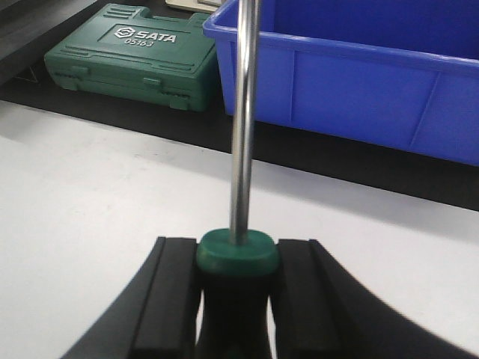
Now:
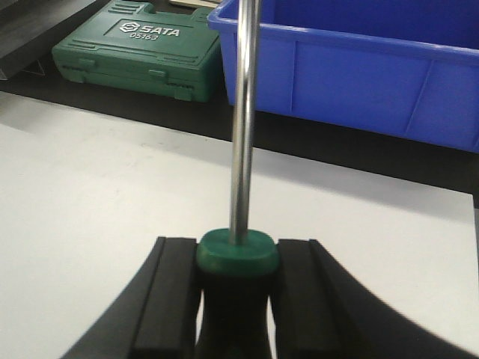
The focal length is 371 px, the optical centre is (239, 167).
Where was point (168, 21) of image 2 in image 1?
[164, 26]
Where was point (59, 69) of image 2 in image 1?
[51, 76]
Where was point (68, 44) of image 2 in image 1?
[61, 50]
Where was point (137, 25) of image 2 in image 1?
[132, 31]
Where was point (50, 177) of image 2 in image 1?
[40, 190]
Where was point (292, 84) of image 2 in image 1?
[291, 94]
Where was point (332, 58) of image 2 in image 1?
[334, 69]
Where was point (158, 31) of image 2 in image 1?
[154, 37]
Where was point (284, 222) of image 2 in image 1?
hidden
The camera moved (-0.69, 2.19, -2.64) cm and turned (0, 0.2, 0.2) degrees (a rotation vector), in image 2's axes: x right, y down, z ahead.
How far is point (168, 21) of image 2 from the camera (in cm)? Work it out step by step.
In image 1: (164, 26)
Lens distortion: small
With the camera's turn undone = (164, 26) rotated by (0, -0.2, -0.2) degrees = (162, 26)
Parallax in x = 162 - 168 = -6 px, too small to triangulate
Depth ≈ 82.1 cm
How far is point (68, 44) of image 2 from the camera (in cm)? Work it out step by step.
In image 1: (61, 50)
Lens distortion: small
With the camera's turn undone = (61, 50) rotated by (0, -0.2, -0.2) degrees = (59, 50)
Parallax in x = 59 - 68 = -9 px, too small to triangulate
Depth ≈ 76.7 cm
